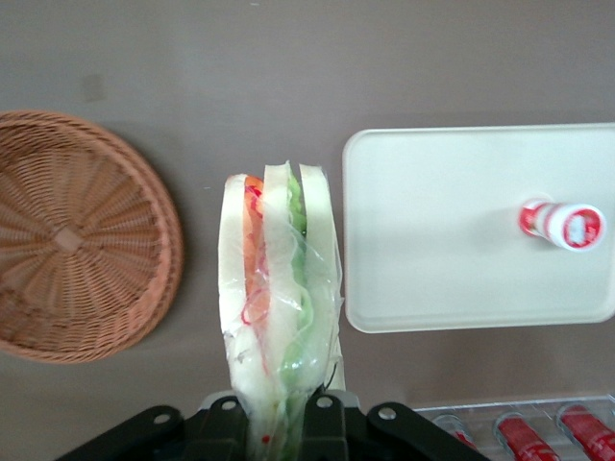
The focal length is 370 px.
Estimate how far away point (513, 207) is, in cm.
48.3
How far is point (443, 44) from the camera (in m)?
0.446
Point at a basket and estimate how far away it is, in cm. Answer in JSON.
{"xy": [92, 247], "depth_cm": 46.1}
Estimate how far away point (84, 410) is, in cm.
52.2
